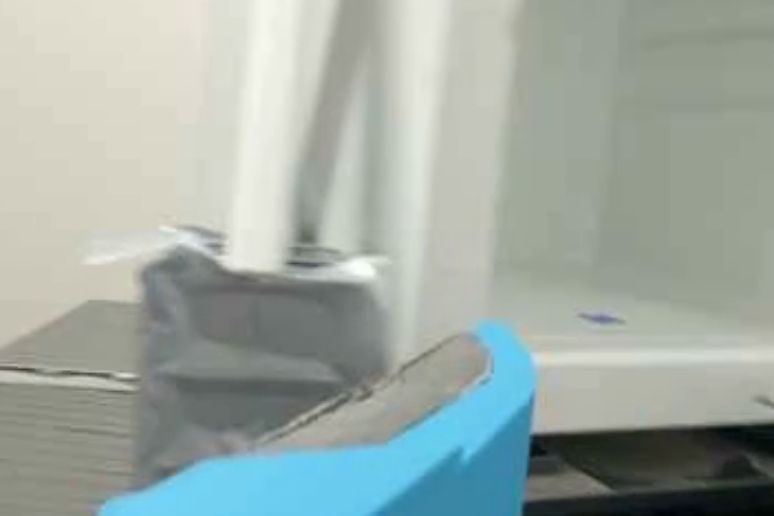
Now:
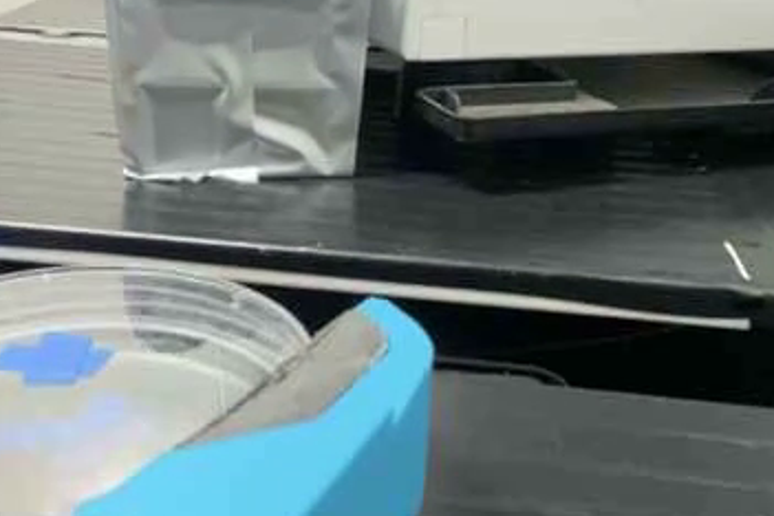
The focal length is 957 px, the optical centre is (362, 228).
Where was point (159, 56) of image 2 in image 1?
[179, 441]
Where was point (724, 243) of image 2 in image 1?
out of view
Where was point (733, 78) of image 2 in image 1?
[698, 447]
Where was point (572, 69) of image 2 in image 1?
[556, 443]
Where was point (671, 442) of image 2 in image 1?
out of view
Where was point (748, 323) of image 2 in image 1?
out of view
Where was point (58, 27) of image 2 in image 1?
[53, 365]
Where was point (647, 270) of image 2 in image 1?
out of view
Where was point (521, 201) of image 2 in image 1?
out of view
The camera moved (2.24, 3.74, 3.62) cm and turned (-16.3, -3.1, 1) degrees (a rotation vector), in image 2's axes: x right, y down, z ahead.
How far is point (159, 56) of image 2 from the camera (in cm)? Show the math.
In image 1: (179, 441)
Lens distortion: small
With the camera's turn undone = (179, 441) rotated by (16.3, 3.1, -1) degrees = (237, 167)
Shift in y = 167 − 56 = 111 px
Pixels from centre = 167 − 228 = -61 px
Depth = (focal length × move down − pixels from centre × move ahead) / shift = (957 × 3.74 − (-61) × 3.62) / 111 = (3579.18 − (-220.82)) / 111 = 3800 / 111 = 34.2 cm
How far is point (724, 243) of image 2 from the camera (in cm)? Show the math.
In image 1: out of view, so can't triangulate
Depth ≈ 31.7 cm
